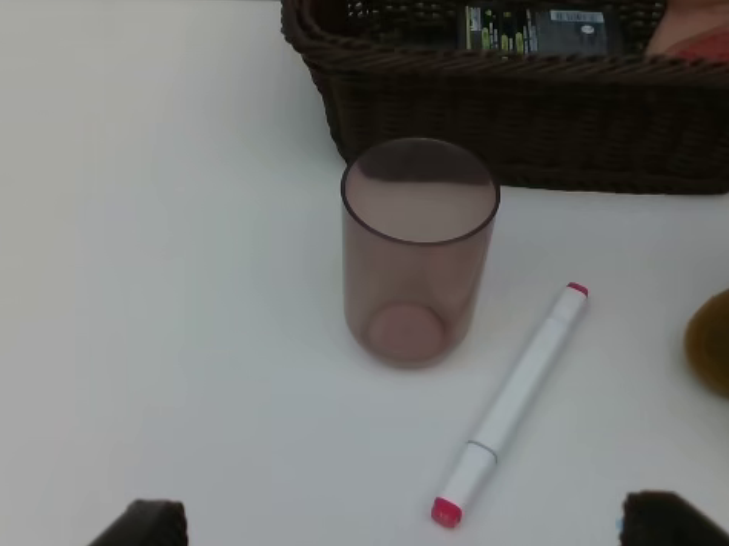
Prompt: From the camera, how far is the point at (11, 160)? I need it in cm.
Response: About 54.7 cm from the camera.

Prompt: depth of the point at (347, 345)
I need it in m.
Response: Estimated at 0.465 m.

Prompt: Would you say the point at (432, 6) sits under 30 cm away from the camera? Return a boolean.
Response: False

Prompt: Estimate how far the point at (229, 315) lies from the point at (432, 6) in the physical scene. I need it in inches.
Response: Close to 10.6 in.

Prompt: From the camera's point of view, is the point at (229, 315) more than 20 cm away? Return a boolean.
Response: True

